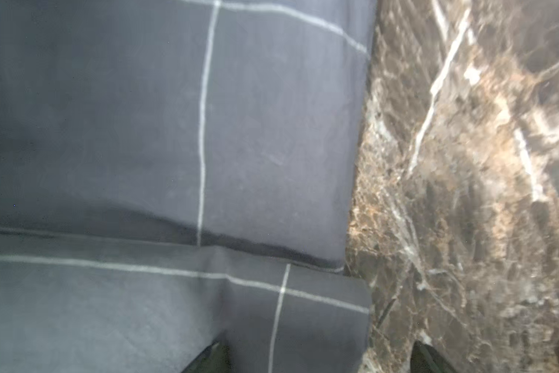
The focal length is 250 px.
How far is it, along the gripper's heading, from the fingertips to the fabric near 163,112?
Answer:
0.033 metres
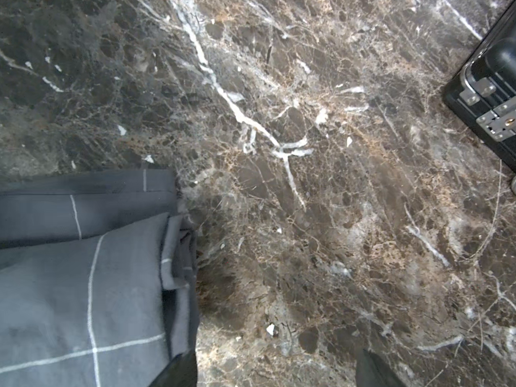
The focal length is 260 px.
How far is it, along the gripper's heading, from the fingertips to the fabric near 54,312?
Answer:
0.035 metres
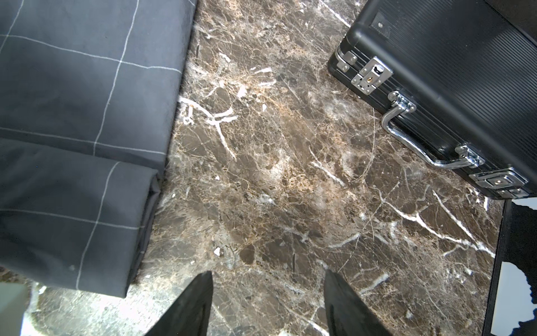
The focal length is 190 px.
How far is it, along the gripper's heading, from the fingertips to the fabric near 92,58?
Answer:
0.157 metres
